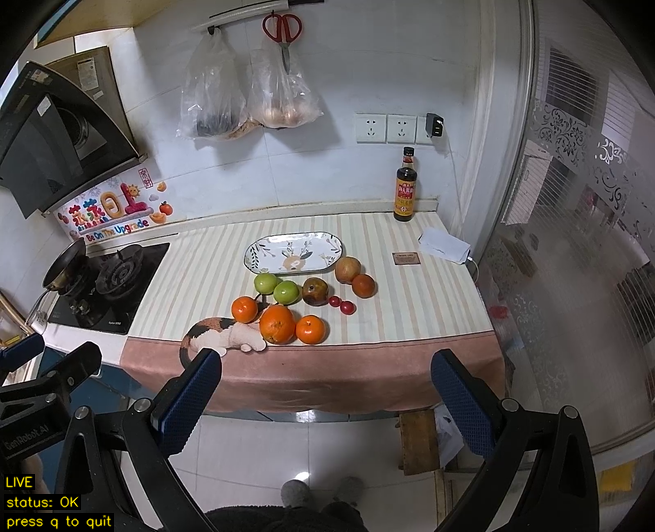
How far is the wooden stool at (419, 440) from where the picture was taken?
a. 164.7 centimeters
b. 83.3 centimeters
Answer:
b.
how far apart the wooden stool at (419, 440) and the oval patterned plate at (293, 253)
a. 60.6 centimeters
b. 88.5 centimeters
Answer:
b.
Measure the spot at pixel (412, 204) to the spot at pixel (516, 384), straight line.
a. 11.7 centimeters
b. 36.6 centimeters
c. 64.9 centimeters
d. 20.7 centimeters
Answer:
c.
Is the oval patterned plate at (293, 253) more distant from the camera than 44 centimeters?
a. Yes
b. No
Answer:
a.
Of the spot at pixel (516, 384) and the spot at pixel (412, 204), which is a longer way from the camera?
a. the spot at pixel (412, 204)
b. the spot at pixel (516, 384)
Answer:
a.
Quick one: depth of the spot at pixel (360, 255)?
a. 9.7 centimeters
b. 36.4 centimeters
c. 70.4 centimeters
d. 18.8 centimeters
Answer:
c.
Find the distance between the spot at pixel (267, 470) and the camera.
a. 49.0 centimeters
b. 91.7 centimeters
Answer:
b.
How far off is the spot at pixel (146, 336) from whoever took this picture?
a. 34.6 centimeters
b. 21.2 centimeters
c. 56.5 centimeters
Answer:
c.
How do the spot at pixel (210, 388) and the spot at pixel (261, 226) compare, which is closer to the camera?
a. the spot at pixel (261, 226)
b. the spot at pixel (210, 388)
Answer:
b.
